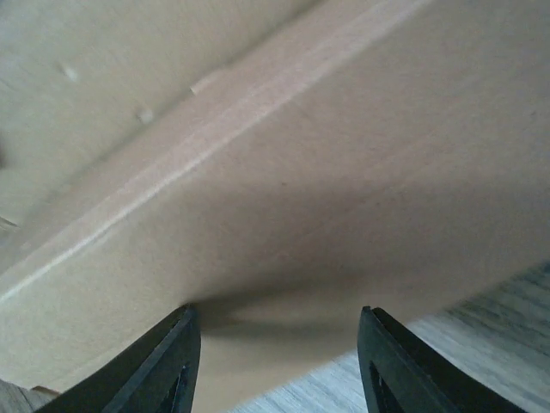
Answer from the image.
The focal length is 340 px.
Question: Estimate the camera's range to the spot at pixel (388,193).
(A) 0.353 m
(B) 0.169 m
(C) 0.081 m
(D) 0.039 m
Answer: C

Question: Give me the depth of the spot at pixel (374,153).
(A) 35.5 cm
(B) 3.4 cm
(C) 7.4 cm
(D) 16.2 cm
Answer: C

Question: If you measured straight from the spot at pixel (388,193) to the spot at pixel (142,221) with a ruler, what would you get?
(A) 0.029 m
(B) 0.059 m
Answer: B

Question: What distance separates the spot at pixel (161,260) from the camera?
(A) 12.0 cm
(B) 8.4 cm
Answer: B

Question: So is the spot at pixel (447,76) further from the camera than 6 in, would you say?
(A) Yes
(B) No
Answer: B

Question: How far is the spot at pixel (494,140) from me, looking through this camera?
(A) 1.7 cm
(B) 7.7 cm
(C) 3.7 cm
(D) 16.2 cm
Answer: B

